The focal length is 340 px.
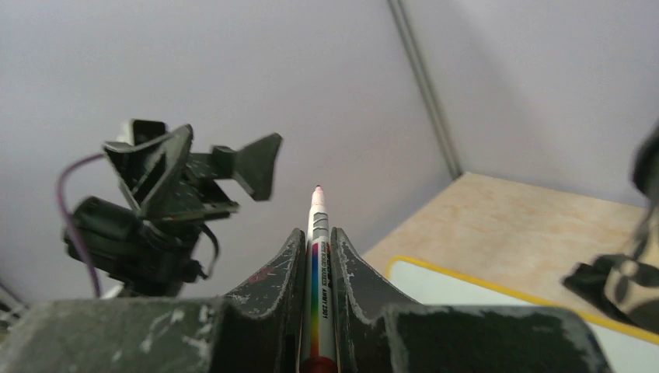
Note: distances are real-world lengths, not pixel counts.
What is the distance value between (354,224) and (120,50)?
652mm

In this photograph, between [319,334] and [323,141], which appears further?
[323,141]

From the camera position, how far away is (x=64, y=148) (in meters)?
0.61

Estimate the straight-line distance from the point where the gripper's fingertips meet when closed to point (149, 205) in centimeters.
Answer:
18.8

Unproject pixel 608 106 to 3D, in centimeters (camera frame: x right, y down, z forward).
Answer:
(49.2, -14.6, 58.6)

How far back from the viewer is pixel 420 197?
1001mm

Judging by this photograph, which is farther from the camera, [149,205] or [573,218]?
[573,218]

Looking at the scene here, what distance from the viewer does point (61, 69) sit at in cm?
58.8

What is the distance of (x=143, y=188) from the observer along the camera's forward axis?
283 mm

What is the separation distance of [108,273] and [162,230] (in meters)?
0.09

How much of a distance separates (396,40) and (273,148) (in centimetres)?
67.2

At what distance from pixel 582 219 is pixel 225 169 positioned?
2.243 feet

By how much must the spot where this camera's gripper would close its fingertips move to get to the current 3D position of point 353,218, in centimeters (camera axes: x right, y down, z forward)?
(7.0, 6.1, 76.8)

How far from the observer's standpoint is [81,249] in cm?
35.0

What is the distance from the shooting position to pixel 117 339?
0.03 m

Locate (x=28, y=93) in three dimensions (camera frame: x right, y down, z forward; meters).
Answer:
(-0.522, -0.165, 0.575)

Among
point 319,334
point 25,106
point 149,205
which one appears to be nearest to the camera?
point 319,334

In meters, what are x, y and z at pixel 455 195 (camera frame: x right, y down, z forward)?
(0.345, 0.018, 0.919)

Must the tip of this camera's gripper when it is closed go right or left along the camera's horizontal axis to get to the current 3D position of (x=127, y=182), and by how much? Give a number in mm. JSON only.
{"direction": "left", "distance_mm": 173}

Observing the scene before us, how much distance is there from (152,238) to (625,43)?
0.73 metres

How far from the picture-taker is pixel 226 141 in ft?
2.41

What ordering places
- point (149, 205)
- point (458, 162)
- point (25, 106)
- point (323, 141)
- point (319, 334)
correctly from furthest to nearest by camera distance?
point (458, 162) > point (323, 141) > point (25, 106) > point (149, 205) > point (319, 334)

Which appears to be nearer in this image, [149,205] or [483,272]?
[149,205]

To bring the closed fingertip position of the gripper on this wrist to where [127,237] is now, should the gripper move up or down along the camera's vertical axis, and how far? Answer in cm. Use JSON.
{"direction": "down", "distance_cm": 3.1}

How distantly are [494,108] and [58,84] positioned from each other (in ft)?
2.94

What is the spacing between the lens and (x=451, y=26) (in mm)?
764

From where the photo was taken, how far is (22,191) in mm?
598
